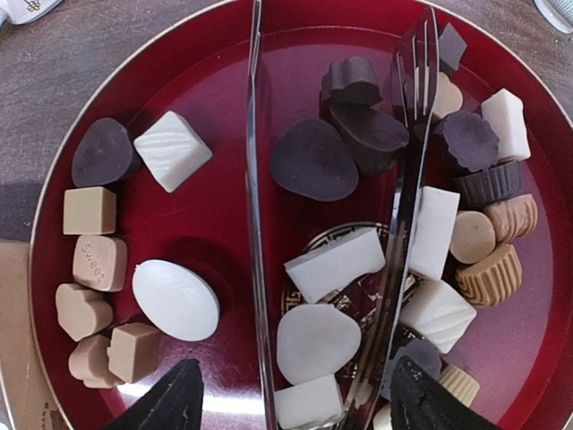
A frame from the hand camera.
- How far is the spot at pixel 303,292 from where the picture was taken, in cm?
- 10.7 cm
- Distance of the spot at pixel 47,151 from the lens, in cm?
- 13.6 cm
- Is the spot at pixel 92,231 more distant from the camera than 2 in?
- yes
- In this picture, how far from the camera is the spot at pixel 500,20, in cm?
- 15.1 cm
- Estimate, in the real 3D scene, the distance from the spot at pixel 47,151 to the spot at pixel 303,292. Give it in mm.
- 163 mm
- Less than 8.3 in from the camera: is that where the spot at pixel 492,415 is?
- yes
